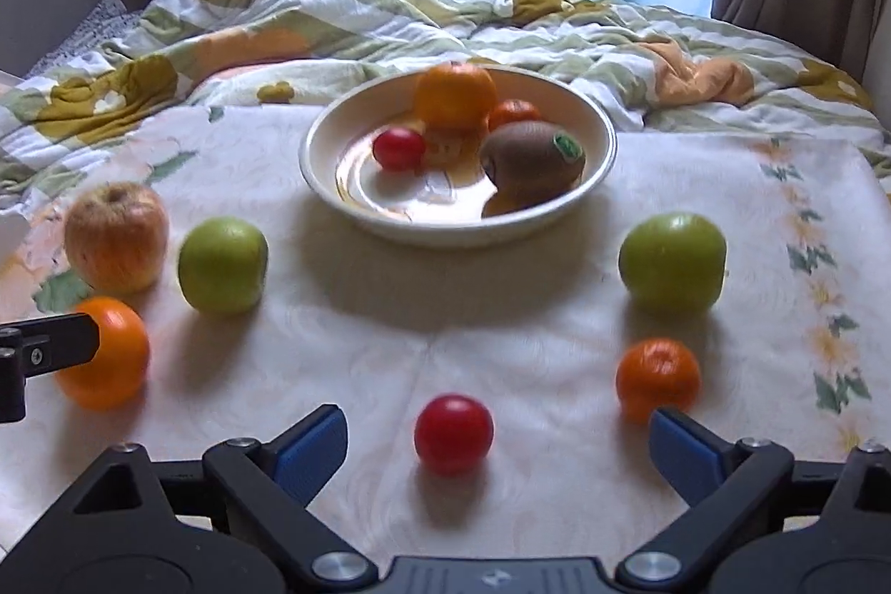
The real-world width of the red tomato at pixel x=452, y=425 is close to 3.0 centimeters.
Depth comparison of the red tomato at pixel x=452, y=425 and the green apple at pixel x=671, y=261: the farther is the green apple.
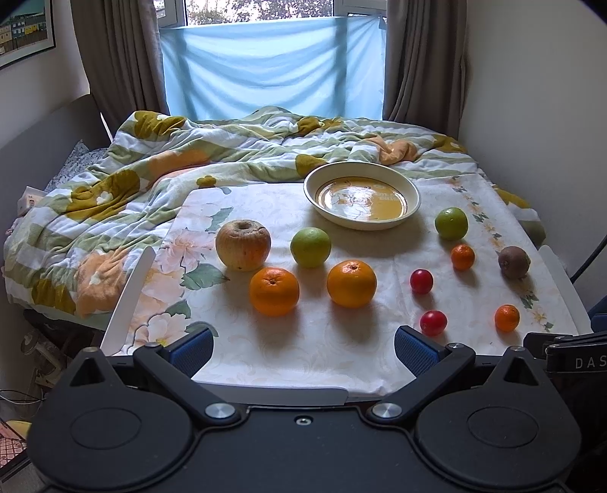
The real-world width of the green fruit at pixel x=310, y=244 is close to 5.1 centimeters.
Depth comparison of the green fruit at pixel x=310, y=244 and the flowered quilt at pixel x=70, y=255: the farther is the flowered quilt.
